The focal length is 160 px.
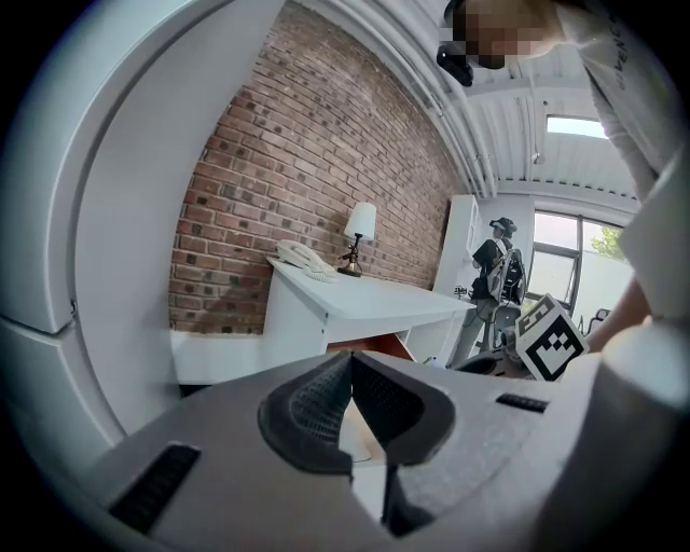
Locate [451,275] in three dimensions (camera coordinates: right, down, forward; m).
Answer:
(1.116, 0.005, 1.576)

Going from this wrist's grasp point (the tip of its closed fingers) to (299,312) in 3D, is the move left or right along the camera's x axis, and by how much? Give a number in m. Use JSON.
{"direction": "left", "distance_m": 0.122}

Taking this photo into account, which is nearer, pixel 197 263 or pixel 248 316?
pixel 197 263

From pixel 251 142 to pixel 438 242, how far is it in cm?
187.0

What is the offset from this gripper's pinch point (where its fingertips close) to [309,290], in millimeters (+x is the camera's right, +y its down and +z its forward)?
(-76, -25, 185)

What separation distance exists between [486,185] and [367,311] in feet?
10.032

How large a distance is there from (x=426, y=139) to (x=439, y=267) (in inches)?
52.94

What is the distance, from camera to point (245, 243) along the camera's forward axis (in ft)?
2.004

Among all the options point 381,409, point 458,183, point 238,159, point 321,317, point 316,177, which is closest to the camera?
point 381,409

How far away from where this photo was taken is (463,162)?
5.383 ft

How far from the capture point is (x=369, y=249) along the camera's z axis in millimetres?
1055

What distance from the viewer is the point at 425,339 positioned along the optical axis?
0.896 metres

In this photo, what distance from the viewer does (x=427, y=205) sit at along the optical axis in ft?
4.614

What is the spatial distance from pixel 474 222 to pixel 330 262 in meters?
1.846

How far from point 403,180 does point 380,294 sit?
108.3 centimetres

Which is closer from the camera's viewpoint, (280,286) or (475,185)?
(280,286)

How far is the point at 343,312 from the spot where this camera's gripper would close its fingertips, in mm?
119

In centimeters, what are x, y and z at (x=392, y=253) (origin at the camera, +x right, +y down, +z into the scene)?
(35.2, -16.2, 121.8)

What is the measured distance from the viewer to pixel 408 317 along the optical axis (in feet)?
1.425

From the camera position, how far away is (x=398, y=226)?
3.916 feet

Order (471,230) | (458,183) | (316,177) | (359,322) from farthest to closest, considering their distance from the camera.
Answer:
(458,183), (471,230), (316,177), (359,322)

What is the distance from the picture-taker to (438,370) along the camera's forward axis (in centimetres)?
7.5

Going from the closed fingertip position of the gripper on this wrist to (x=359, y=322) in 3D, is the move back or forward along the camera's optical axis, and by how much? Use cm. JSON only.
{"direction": "forward", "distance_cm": 21.0}

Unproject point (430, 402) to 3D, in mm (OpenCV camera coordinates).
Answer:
(33, 51, 51)

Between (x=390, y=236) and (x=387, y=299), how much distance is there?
2.760 feet

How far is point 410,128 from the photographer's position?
1051mm

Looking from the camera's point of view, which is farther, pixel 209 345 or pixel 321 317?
pixel 209 345
